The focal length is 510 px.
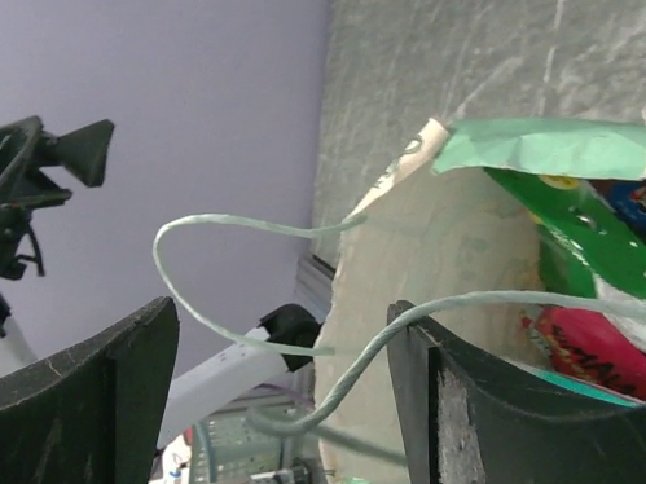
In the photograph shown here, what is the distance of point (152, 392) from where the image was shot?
0.124 metres

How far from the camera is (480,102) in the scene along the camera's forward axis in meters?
0.529

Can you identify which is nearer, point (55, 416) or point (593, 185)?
point (55, 416)

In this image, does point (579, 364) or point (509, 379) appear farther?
point (579, 364)

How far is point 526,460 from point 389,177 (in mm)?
201

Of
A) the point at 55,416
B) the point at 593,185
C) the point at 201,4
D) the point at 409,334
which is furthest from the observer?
the point at 201,4

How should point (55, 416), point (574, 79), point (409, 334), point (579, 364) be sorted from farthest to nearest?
point (574, 79)
point (579, 364)
point (409, 334)
point (55, 416)

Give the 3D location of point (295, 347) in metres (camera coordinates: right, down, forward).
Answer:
(-0.035, 0.133, 0.642)

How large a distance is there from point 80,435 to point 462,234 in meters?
0.252

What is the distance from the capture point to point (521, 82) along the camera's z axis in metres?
0.481

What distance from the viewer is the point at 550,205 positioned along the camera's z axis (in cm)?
23.7

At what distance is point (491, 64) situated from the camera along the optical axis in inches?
20.28

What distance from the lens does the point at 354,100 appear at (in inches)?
31.27

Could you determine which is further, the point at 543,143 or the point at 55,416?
the point at 543,143

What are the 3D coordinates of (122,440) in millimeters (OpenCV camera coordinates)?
(-42, 42, 105)

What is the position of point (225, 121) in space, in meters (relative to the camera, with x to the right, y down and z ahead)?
(-0.169, -0.210, 0.877)

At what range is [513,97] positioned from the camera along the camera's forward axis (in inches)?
19.27

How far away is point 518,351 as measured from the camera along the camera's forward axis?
327 millimetres

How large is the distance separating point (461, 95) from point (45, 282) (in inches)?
27.83

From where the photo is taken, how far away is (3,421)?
0.210 ft

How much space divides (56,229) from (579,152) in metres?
0.827

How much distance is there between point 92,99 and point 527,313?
730 millimetres

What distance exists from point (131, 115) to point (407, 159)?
0.686 m
